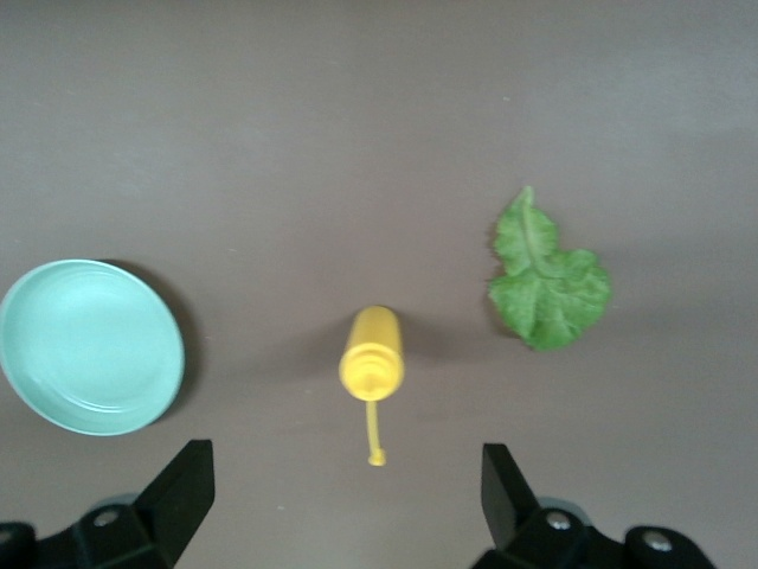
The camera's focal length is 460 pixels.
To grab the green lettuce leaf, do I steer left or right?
right
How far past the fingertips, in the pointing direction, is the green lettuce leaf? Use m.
0.318m
